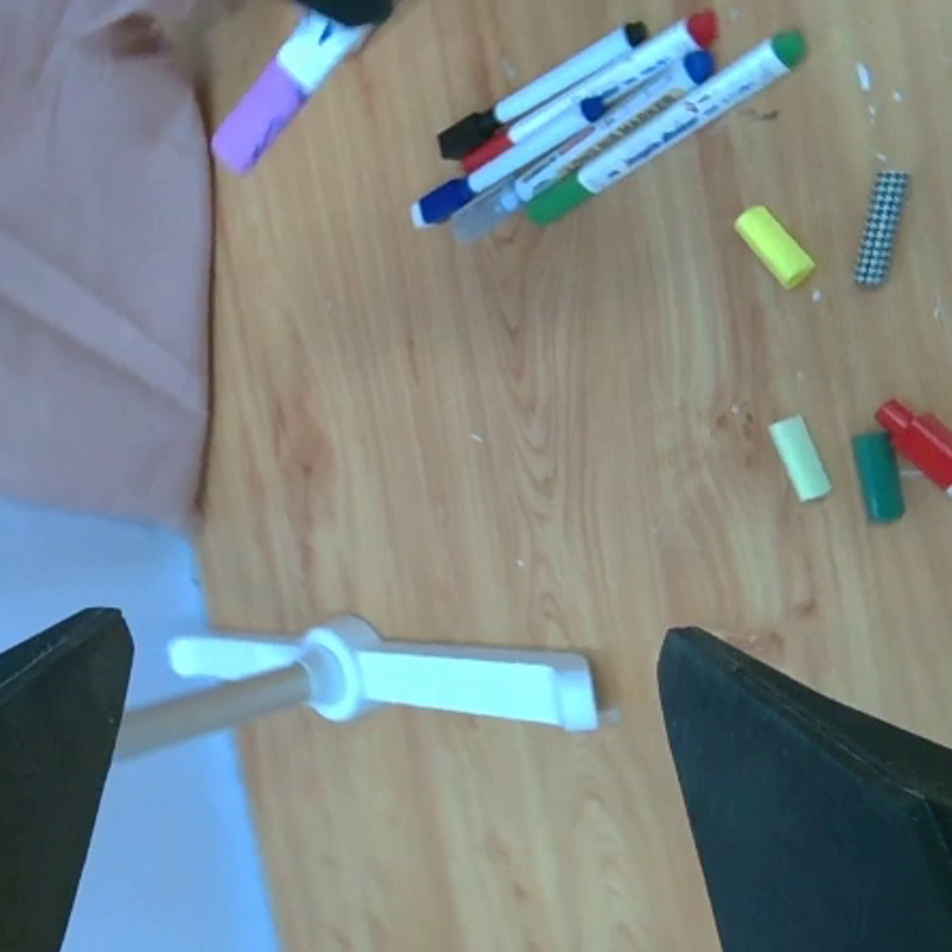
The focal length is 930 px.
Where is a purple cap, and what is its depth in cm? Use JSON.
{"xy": [274, 97], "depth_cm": 22.7}
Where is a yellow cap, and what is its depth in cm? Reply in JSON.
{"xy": [777, 251], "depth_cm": 32.2}
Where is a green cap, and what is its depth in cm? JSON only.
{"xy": [563, 193], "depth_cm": 38.1}
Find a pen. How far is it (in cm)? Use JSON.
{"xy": [754, 73], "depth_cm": 31.5}
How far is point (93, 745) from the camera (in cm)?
13.5
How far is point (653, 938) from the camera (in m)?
0.438
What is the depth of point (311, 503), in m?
0.566
